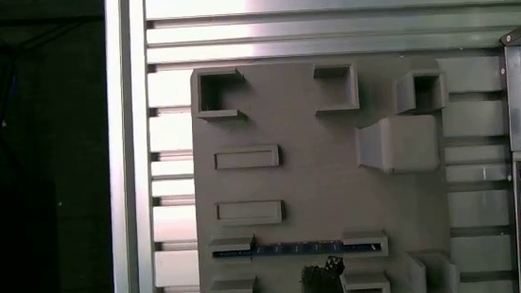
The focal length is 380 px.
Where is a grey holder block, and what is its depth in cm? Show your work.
Location: (402, 143)
Edges: (396, 116), (399, 172)
Span in the image = √((399 − 396)² + (172 − 116)²) = 56 px
Actual span ≈ 2.8 cm
Distance = focal length × actual span / span in the image = 380 × 2.8 / 56 = 19.0 cm
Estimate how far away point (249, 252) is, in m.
0.300
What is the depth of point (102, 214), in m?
1.145
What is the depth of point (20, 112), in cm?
116.2
